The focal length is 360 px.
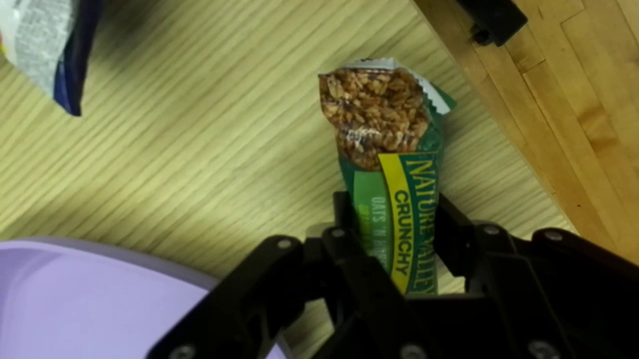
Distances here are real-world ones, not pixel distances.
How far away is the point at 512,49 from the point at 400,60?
0.80 m

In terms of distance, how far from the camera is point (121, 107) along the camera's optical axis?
0.17 m

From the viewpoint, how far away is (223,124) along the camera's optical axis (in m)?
0.17

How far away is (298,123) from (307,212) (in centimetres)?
4.3

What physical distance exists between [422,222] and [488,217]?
0.05 metres

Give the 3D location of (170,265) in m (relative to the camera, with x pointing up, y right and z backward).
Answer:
(-0.042, -0.070, -0.168)

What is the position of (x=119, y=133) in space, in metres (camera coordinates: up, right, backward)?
(0.020, -0.098, -0.175)

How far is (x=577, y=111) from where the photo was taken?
83.7 centimetres

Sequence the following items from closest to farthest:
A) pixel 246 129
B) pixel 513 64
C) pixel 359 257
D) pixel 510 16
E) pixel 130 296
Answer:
1. pixel 359 257
2. pixel 246 129
3. pixel 130 296
4. pixel 510 16
5. pixel 513 64

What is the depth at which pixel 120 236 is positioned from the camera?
0.615 ft

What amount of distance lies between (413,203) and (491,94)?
809 millimetres

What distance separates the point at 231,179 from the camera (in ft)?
0.58

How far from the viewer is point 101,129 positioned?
0.574ft

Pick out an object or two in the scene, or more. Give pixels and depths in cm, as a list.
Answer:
- green granola bar [392,164]: 14.1 cm

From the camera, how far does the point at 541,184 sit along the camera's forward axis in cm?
16.6

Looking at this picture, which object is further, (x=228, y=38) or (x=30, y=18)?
(x=228, y=38)

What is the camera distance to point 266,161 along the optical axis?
0.566ft
